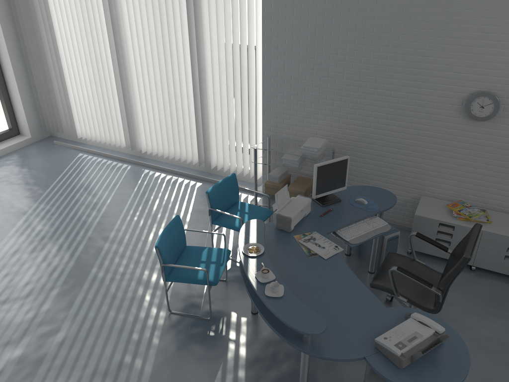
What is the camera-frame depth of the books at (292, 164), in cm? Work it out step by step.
Edge pixels: (282, 163), (300, 165)
Real span across the line of sight ≈ 20.3 cm
Span in pixels = √((300 - 282)² + (165 - 163)²) = 18 px
Focal length ≈ 440 px
Depth = focal length · real span / span in pixels = 440 · 20.3 / 18 = 496.2 cm
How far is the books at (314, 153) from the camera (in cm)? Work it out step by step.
Edge pixels: (301, 150), (325, 149)
Real span across the line of sight ≈ 25.4 cm
Span in pixels = √((325 - 301)² + (150 - 149)²) = 24 px
Depth = focal length · real span / span in pixels = 440 · 25.4 / 24 = 465.7 cm
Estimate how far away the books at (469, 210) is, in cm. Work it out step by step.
Edge pixels: (447, 204), (491, 222)
Real span across the line of sight ≈ 46.4 cm
Span in pixels = √((491 - 447)² + (222 - 204)²) = 48 px
Depth = focal length · real span / span in pixels = 440 · 46.4 / 48 = 425.3 cm
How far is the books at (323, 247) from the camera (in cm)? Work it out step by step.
Edge pixels: (298, 241), (343, 249)
Real span across the line of sight ≈ 35.5 cm
Span in pixels = √((343 - 298)² + (249 - 241)²) = 46 px
Depth = focal length · real span / span in pixels = 440 · 35.5 / 46 = 339.6 cm
